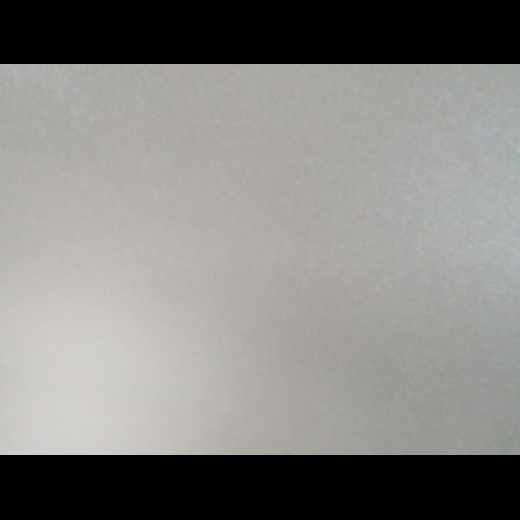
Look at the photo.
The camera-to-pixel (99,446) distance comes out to 21 cm.
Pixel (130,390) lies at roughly 21 cm from the camera.
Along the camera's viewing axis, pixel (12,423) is 21 cm out.
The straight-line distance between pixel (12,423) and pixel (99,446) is 3 cm.
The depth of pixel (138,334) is 21 cm.
